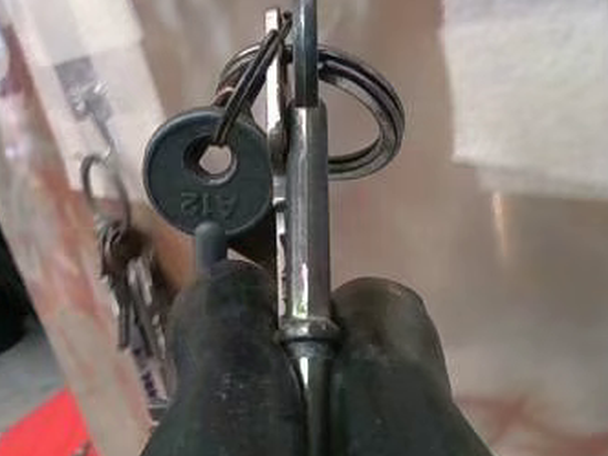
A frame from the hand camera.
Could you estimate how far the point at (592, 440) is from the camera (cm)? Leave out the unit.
18.5
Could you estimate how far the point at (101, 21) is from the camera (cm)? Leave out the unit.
28.1
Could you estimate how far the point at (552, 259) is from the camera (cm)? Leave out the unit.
17.1
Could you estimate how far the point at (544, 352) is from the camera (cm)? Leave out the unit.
18.5
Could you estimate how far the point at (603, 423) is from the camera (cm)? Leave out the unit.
18.0
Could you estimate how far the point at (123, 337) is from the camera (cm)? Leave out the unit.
32.1
